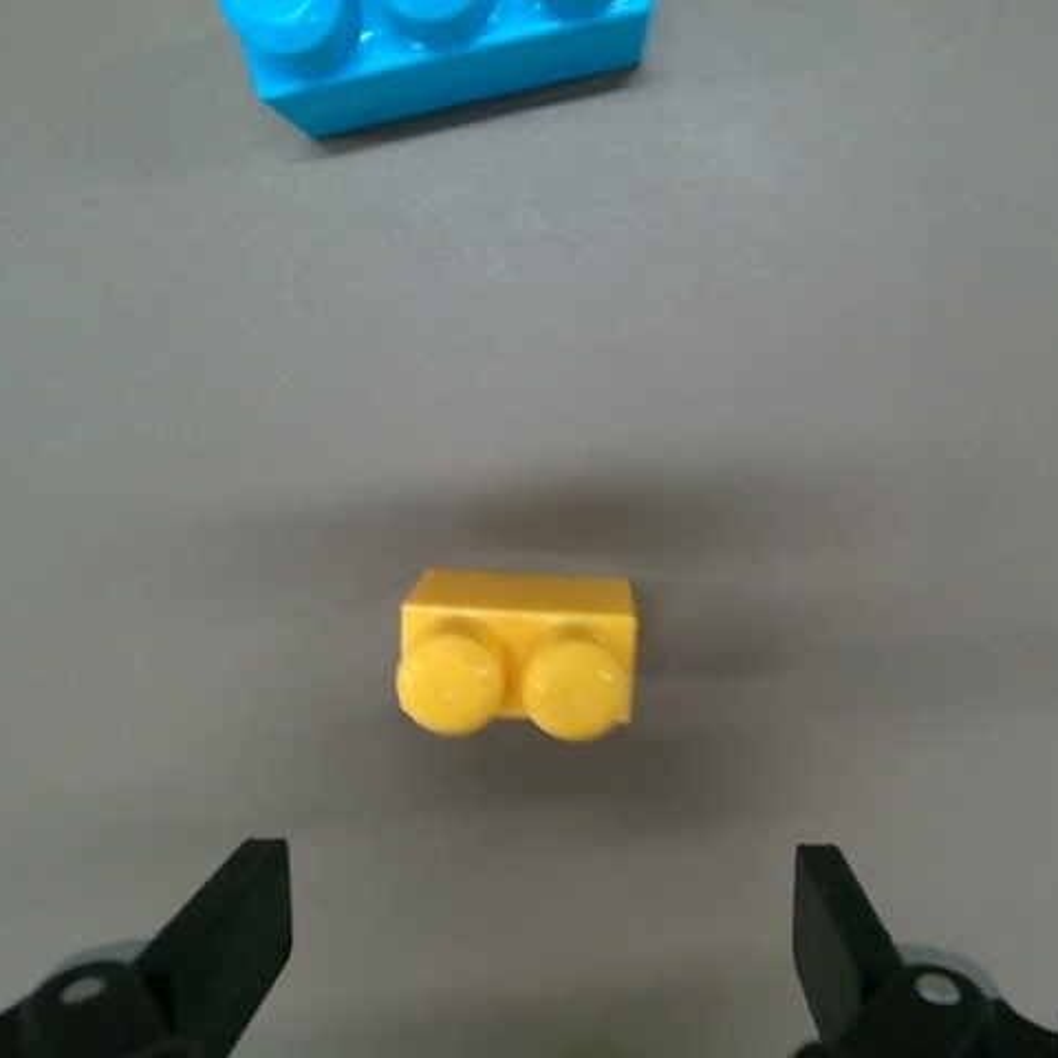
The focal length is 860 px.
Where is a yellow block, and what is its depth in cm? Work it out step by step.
Position in the image: (497, 644)
Edges: (403, 650), (634, 660)
Apparent size = √((634 - 403)² + (660 - 650)²) = 231 px
True size ≈ 6.1 cm
Distance = focal length · true size / apparent size = 860 · 6.1 / 231 = 22.7 cm
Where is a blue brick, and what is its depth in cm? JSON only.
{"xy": [336, 65], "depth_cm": 19.1}
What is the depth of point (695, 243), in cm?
23.8
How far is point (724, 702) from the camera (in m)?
0.271
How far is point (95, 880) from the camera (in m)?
0.278
